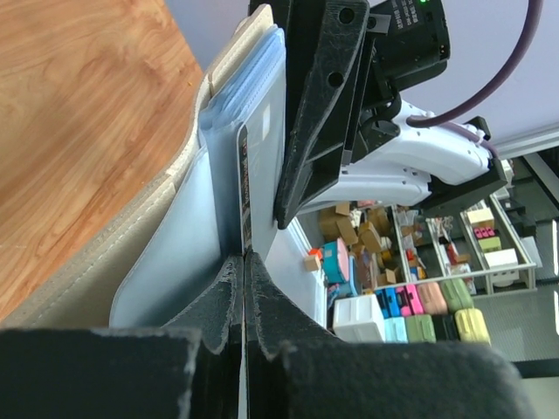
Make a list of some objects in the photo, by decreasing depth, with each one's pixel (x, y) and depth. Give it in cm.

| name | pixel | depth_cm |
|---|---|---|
| cardboard box | [328, 227] | 429.6 |
| cardboard box | [389, 278] | 429.1 |
| cardboard box | [347, 232] | 414.7 |
| cardboard box | [369, 236] | 414.5 |
| pink suitcase | [410, 304] | 399.6 |
| white storage box | [507, 257] | 395.7 |
| pink suitcase | [432, 301] | 387.3 |
| green suitcase | [457, 296] | 383.2 |
| white storage box | [360, 319] | 368.4 |
| yellow suitcase | [471, 324] | 351.9 |
| cardboard box | [312, 263] | 92.6 |

